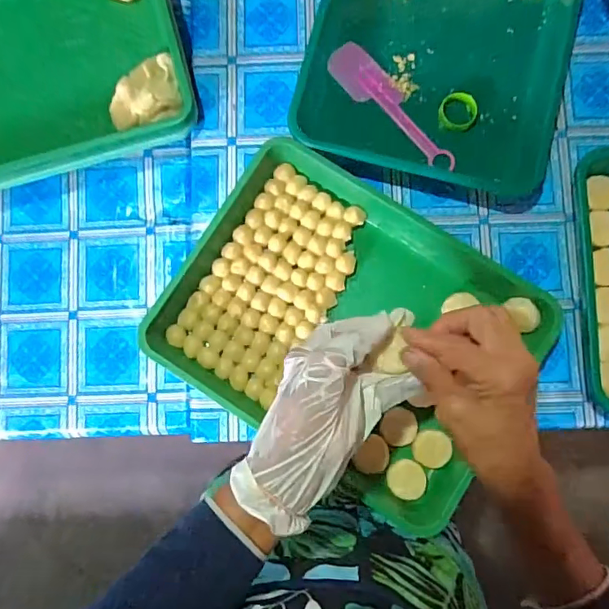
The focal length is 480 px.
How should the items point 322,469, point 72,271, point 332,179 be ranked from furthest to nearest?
1. point 72,271
2. point 332,179
3. point 322,469

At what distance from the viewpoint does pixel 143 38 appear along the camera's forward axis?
59.8cm

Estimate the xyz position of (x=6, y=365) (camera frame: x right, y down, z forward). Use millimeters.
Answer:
(-360, 74, 580)

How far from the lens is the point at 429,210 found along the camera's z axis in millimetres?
547

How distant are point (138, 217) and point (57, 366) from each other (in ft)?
0.67

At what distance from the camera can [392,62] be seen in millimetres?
563

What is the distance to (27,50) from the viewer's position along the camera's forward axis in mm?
602

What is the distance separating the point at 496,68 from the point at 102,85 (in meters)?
0.48

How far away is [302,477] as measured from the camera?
1.081ft

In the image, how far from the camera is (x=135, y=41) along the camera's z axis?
59.9 centimetres

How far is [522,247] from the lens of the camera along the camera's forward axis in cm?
53.7

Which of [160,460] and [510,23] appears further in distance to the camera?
[160,460]

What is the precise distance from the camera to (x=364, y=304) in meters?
0.54

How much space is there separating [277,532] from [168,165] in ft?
1.47

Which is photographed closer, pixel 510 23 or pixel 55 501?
pixel 510 23

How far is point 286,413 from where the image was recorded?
1.093ft

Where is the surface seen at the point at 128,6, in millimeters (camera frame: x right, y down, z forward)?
(-216, -365, 591)

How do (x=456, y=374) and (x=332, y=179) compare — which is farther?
(x=332, y=179)

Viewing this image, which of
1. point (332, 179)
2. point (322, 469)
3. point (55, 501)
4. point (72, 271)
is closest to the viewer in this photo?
point (322, 469)

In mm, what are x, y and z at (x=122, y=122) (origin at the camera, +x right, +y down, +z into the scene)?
(-210, -210, 555)

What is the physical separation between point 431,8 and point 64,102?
46.6 centimetres

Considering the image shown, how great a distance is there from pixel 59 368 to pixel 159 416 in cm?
13.5

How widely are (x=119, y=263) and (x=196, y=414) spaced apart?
210 millimetres
